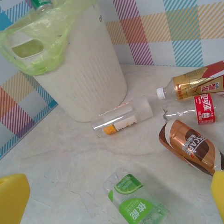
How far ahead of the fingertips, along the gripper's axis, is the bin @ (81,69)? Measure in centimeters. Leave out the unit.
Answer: 36.7
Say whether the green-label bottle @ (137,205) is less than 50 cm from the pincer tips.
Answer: Yes.
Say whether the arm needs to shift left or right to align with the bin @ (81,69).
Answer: left
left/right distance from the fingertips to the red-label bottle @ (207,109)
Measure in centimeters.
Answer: right 17.5
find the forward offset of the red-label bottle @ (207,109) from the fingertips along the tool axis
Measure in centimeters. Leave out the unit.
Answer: 25.3
